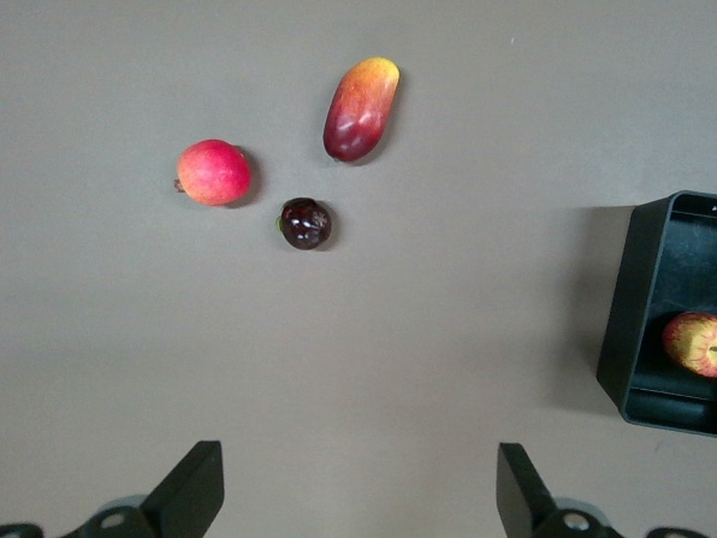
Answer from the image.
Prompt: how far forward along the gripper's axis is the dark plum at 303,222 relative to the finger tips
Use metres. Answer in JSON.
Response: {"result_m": 0.377}

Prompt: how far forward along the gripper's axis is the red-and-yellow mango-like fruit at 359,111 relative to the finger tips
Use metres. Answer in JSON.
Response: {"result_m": 0.358}

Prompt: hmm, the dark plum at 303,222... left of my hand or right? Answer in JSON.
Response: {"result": "left"}

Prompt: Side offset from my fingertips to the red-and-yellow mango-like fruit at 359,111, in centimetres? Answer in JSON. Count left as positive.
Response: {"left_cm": 2.2}

